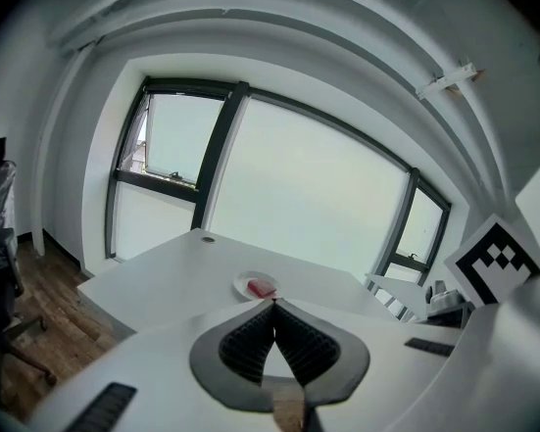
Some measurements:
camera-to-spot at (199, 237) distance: 617 millimetres
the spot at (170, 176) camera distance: 1230 millimetres
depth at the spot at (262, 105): 1000 millimetres
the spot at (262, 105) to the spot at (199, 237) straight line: 1051 millimetres
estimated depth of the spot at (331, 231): 1147 millimetres
